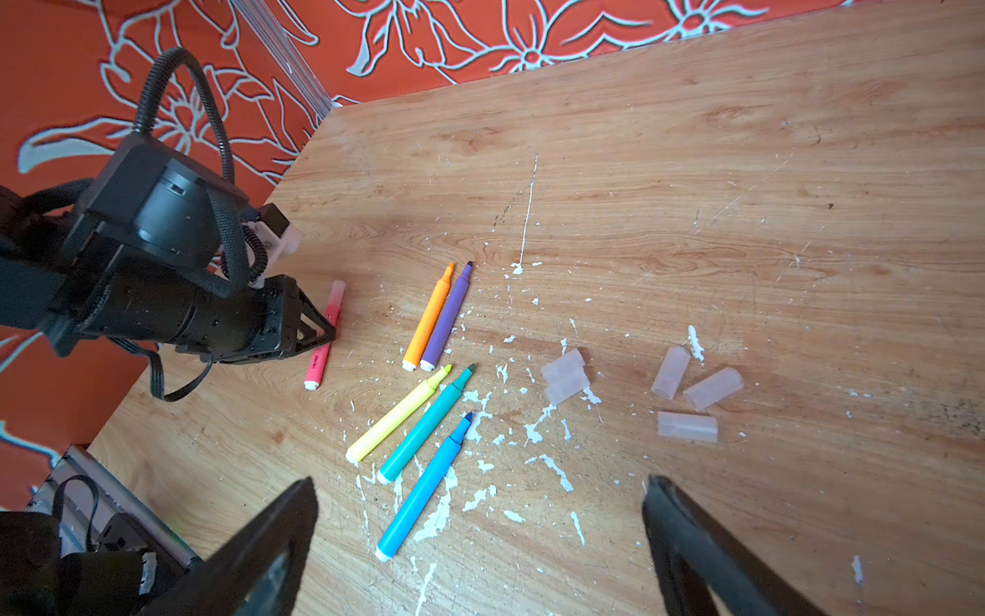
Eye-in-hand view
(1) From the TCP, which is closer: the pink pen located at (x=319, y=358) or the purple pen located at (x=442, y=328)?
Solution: I'd say the purple pen.
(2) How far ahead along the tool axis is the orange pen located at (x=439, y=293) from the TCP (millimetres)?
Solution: 282 millimeters more.
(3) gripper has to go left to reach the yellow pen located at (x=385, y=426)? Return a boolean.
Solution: True
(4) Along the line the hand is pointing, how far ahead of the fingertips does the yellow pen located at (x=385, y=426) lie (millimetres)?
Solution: 178 millimeters forward.
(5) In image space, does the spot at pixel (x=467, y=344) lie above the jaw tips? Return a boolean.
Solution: True.
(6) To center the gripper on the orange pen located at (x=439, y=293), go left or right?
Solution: That's left.
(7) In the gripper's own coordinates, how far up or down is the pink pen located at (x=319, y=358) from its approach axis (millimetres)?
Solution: The up/down move of the end effector in its own frame that lines it up with the pink pen located at (x=319, y=358) is 146 millimeters down.
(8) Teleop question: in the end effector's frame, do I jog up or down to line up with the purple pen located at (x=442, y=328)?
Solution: You'd move down.
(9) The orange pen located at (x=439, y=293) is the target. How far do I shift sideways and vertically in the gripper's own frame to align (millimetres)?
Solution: It's 51 millimeters left and 76 millimeters down in the gripper's frame.
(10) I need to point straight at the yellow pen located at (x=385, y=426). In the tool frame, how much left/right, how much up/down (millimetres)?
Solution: Go 94 millimeters left and 156 millimeters down.
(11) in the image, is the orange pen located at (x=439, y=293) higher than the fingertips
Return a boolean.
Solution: True.
